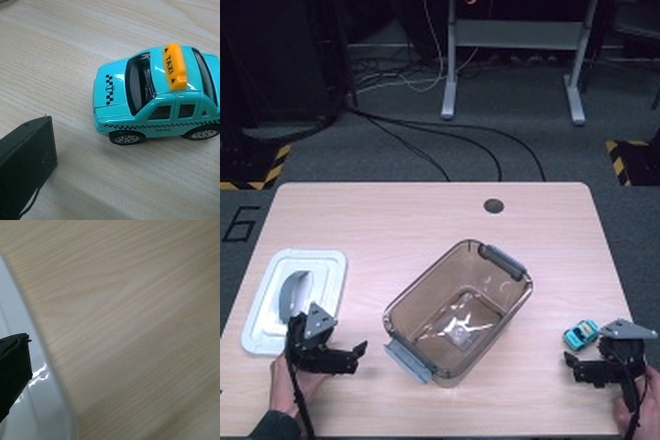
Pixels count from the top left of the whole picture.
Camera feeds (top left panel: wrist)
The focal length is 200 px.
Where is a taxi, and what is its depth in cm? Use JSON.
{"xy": [164, 96], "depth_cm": 7.6}
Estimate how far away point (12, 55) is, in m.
0.129
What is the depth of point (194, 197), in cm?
8.9
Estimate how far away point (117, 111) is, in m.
0.084
